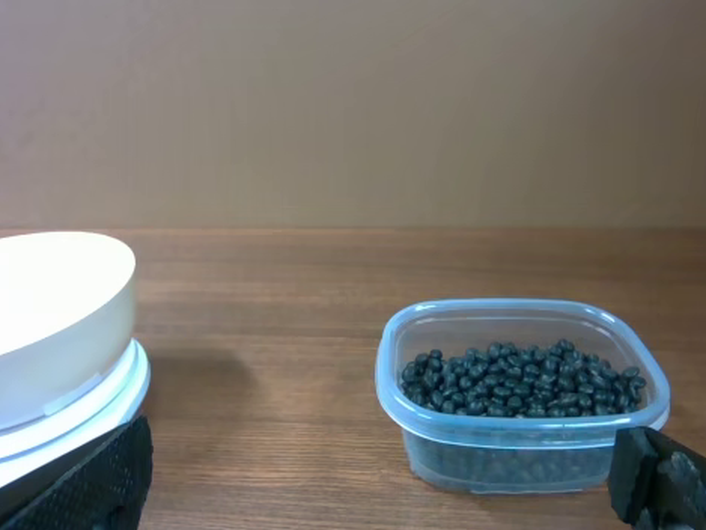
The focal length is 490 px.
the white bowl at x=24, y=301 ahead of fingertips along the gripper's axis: 25.1cm
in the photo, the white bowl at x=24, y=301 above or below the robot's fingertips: Above
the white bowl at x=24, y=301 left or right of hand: Left
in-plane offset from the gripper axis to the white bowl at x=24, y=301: 27.9cm left; 10.4cm down
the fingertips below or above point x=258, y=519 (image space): Above
